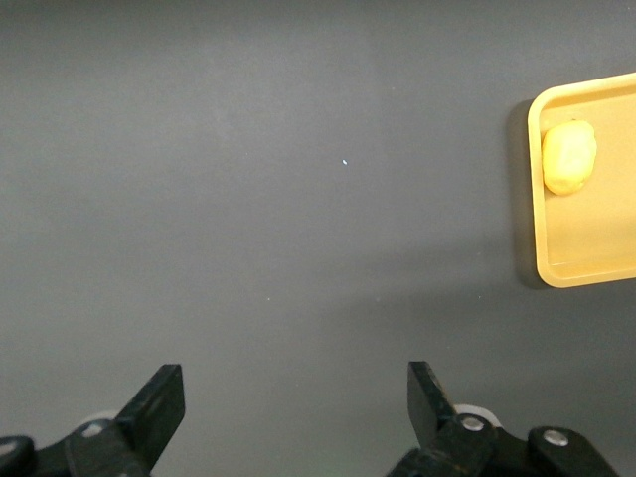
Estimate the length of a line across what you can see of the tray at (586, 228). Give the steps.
Physical size ≈ 26.4 cm
Edges: (581, 82), (581, 284)
Size in the image = 284 − 82 = 202 px
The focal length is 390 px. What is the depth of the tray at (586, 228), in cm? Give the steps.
Distance from the camera = focal length × physical size ÷ size in the image = 390 × 26.4 ÷ 202 = 51.0 cm
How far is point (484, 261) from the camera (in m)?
0.550
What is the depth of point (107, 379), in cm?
60.8
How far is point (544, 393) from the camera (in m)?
0.587
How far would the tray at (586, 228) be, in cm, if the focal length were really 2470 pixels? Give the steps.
Distance from the camera = focal length × physical size ÷ size in the image = 2470 × 26.4 ÷ 202 = 322.8 cm
